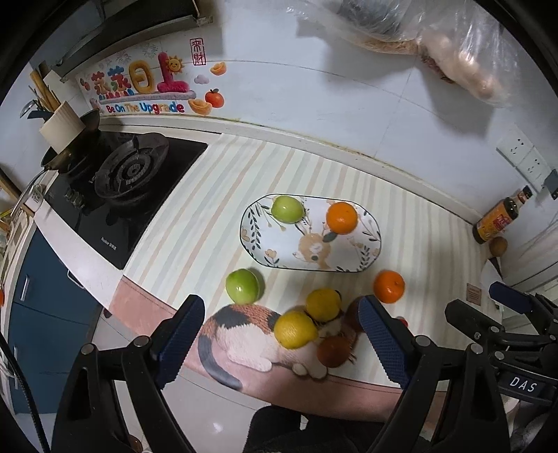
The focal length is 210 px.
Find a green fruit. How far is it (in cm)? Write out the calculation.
Pixel: (287, 209)
Edges: (272, 204), (303, 215)
Apparent size = √((303 − 272)² + (215 − 204)²) = 33 px
Real size ≈ 6.1 cm
Distance = focal length × real size / apparent size = 210 × 6.1 / 33 = 38.8 cm
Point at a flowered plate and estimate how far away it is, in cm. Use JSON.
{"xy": [305, 244], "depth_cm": 40.2}
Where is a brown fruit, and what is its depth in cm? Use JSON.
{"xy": [334, 351], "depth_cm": 28.1}
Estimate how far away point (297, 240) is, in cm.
40.5
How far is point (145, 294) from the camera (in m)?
0.349
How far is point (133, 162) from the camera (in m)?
0.476
